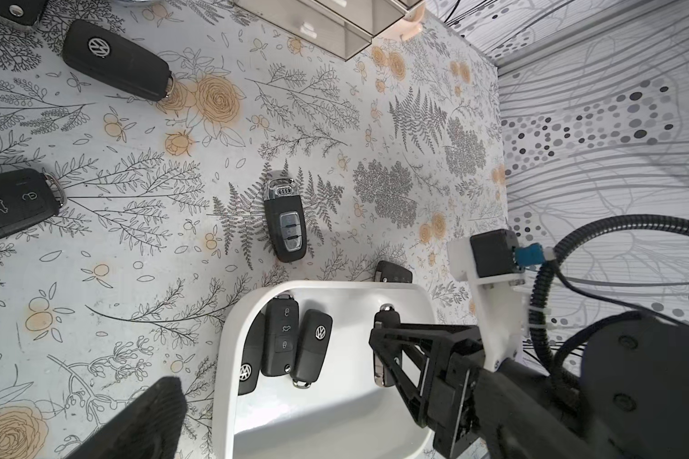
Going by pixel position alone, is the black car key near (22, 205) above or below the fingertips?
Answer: Above.
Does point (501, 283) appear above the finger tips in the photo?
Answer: Yes.
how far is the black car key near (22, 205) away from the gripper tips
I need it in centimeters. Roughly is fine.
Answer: 21 cm.
